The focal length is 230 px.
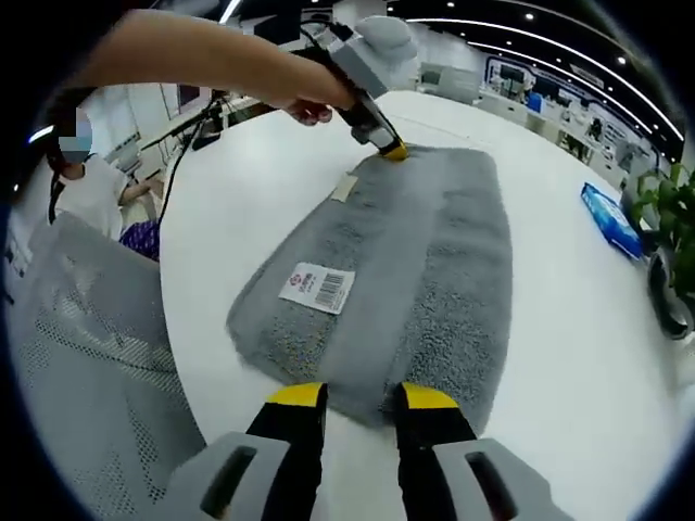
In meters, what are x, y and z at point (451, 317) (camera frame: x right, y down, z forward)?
(0.057, 0.024, 0.130)

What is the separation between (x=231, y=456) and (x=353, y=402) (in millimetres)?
73

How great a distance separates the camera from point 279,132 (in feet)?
1.411

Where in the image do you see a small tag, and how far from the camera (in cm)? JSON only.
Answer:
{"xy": [345, 187], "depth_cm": 23.8}

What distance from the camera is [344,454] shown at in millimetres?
98

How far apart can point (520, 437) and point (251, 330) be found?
7.71 inches

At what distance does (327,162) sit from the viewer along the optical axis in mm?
297

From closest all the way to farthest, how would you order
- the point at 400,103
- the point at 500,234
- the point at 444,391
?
1. the point at 444,391
2. the point at 500,234
3. the point at 400,103

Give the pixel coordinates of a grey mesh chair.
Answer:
[86,358]

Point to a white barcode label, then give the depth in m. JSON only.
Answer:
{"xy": [318, 289], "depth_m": 0.153}

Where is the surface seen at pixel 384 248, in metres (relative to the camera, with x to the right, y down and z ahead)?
(0.021, -0.023, 0.171)

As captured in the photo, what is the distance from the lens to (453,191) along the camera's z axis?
0.216 metres

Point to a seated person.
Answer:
[81,185]

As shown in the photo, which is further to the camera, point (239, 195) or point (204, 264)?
point (239, 195)

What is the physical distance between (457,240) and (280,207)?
0.182 metres

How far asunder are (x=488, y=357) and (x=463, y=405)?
1.34 inches

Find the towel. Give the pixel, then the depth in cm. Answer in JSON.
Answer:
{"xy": [434, 271], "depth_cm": 15.2}

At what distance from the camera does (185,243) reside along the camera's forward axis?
217 millimetres

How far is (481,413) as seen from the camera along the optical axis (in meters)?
0.102

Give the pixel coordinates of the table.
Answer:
(586, 358)

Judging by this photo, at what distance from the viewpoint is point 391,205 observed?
0.208 m

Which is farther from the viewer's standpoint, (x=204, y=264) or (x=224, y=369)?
(x=204, y=264)

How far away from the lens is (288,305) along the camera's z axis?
0.148 metres
